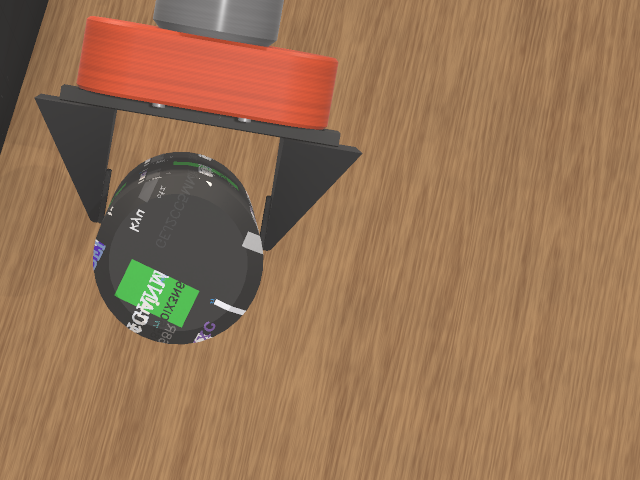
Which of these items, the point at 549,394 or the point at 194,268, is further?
the point at 549,394

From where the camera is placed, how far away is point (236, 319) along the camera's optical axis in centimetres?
73.0

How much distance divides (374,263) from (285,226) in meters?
1.098

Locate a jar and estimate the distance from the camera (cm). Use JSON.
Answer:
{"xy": [179, 249], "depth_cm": 72.0}

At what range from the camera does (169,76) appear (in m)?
0.761

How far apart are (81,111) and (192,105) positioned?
44 millimetres

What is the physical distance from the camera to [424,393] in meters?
1.819

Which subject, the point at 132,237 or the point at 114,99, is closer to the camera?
the point at 132,237

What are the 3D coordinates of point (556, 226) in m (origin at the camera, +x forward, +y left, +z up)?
(1.880, -0.226, 0.013)

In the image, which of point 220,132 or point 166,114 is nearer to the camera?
point 166,114

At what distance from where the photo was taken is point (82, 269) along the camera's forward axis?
1.910 meters

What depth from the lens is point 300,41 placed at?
2000 mm

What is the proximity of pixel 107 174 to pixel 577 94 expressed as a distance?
121.3cm

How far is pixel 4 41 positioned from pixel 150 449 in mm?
436

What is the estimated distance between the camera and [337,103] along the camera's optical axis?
1964 mm

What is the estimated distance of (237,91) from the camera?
0.763m

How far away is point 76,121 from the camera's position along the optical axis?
768 mm

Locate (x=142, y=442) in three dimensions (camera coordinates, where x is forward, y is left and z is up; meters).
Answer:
(1.824, 0.165, -0.188)
